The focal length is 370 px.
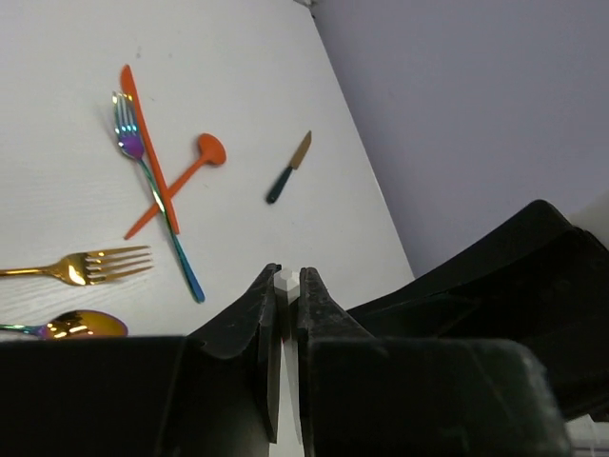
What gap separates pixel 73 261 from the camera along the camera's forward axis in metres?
0.287

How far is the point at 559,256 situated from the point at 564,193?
0.591 m

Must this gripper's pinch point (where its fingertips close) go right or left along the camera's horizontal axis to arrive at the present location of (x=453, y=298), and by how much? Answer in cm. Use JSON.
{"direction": "right", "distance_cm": 7.1}

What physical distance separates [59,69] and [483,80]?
65.4cm

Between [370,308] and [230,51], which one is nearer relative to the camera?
[370,308]

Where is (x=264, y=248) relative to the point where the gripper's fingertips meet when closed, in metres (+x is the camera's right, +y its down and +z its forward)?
(-0.047, 0.002, 0.306)

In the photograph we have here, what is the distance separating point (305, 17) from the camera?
2.435 ft

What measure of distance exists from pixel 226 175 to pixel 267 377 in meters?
0.380

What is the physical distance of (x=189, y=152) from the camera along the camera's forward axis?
41.0cm

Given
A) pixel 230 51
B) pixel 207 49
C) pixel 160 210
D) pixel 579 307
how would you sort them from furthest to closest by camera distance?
pixel 230 51 → pixel 207 49 → pixel 160 210 → pixel 579 307

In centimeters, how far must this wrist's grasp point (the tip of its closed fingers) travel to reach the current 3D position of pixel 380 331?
5.2

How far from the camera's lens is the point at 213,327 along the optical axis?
0.283 feet

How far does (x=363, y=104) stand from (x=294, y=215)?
408 millimetres

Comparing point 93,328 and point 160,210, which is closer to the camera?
point 93,328

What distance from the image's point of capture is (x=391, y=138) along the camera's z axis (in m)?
0.786

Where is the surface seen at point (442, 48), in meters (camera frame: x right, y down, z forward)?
(0.256, -0.351, 0.697)

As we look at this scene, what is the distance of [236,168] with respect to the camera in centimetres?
46.1

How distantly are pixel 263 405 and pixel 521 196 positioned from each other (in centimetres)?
72.0

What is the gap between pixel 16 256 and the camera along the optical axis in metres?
0.262

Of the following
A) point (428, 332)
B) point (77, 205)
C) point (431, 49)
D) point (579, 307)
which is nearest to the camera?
point (579, 307)

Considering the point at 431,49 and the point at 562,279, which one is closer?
the point at 562,279

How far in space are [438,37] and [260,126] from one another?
421mm

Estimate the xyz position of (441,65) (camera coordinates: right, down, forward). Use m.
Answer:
(0.255, -0.322, 0.705)

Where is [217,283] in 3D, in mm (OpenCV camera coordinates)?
(-93, 51, 387)

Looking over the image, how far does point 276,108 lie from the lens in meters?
0.567

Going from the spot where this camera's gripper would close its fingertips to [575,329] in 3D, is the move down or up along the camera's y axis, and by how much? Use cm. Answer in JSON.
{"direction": "down", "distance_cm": 2.0}

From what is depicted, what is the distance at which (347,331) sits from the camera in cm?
8.3
